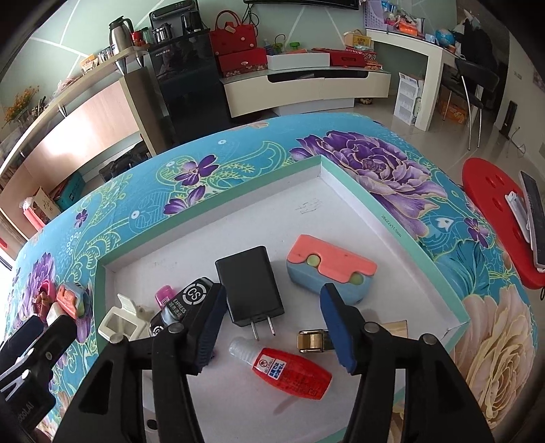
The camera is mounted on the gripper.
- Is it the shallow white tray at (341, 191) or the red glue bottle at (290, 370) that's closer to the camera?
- the red glue bottle
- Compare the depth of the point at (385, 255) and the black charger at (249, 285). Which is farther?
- the point at (385, 255)
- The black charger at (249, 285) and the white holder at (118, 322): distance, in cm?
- 12.8 cm
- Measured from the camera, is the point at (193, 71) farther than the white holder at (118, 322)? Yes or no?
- yes
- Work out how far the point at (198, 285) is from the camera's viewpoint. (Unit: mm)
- 150 mm
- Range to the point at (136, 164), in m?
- 0.900 m
